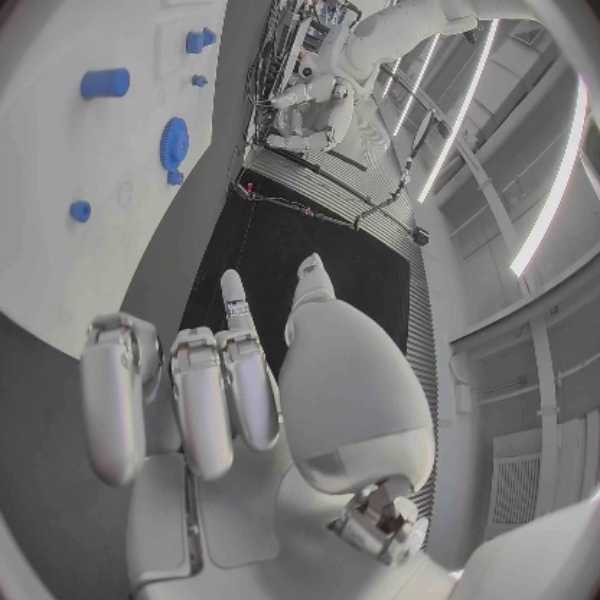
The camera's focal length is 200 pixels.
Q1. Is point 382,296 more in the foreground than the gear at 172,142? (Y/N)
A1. N

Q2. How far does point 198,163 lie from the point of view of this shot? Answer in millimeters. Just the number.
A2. 331

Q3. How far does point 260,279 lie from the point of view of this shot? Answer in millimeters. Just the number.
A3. 868

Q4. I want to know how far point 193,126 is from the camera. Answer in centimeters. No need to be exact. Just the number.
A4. 25

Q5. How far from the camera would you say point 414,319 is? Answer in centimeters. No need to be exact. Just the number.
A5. 119

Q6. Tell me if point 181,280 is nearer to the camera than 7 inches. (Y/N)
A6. N

